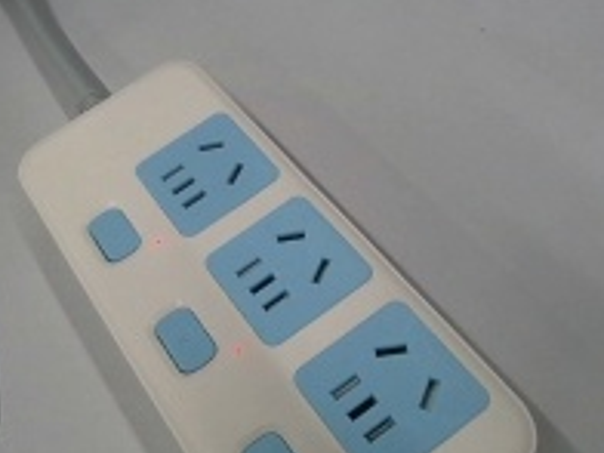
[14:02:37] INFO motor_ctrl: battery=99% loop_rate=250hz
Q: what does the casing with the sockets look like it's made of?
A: hard plastic
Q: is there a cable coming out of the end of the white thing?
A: yes, at the top left
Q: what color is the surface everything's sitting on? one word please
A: gray
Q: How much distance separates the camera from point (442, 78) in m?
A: 0.244
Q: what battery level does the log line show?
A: the log line shows the battery at 99%.
